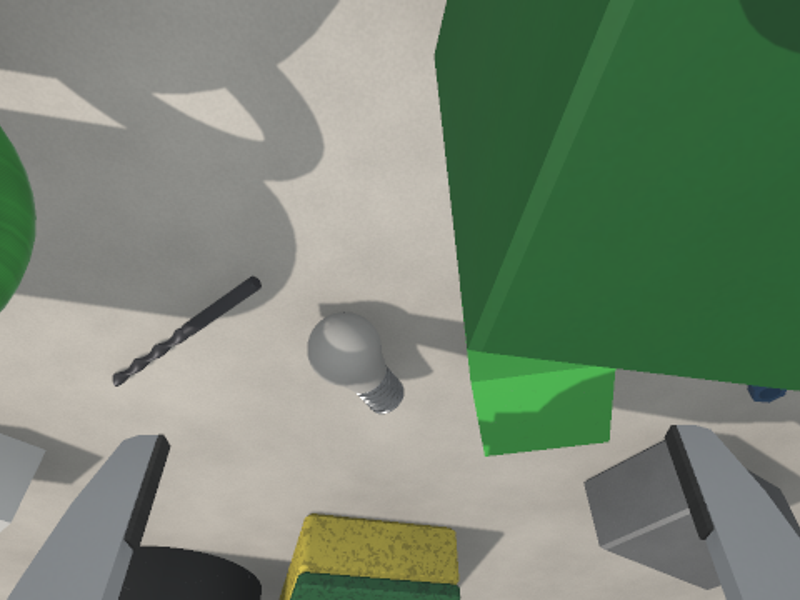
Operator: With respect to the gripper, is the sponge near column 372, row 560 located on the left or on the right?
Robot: left
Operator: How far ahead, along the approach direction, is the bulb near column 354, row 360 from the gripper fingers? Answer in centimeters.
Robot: 2.8 cm
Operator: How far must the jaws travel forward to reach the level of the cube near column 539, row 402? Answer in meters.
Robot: 0.014 m
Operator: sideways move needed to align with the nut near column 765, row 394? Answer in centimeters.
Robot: 11.3 cm to the right
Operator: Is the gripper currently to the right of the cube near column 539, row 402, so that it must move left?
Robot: no
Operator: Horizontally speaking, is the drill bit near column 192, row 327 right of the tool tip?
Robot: no
